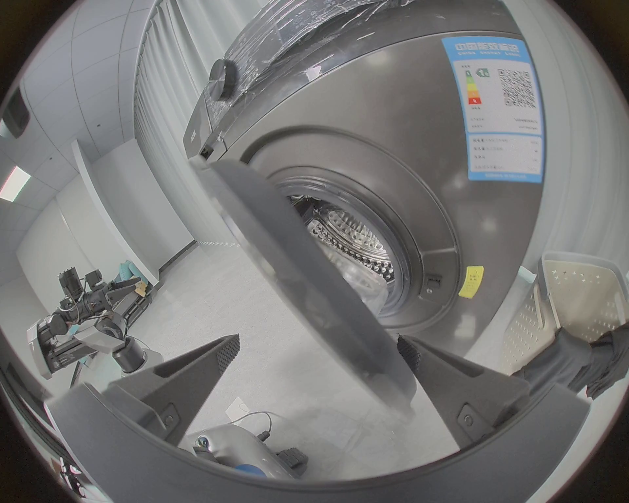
**Question:** Which object lies further away from the lens, pixel (205, 301) or pixel (241, 391)?
**Answer:** pixel (205, 301)

**Question:** Which object lies further away from the lens, pixel (367, 219) or pixel (194, 251)?
**Answer:** pixel (194, 251)

**Question:** Which object lies further away from the lens, pixel (217, 150) or pixel (438, 134)?
**Answer:** pixel (217, 150)

**Question:** Looking at this photo, what's the depth of pixel (203, 250)? (Unit: millimeters) A rough figure will do. Write numbers in words.
**Answer:** two thousand seven hundred millimetres

**Question:** How far from pixel (205, 301) is pixel (241, 391)? (Unit: millimeters) A rough figure will do. Write numbers in words.
**Answer:** nine hundred fifty-seven millimetres

**Question:** how far away is pixel (194, 251) from pixel (203, 250)
(Unit: millimeters) A rough figure will do. Write numbers in words.
**Answer:** four hundred sixty-nine millimetres

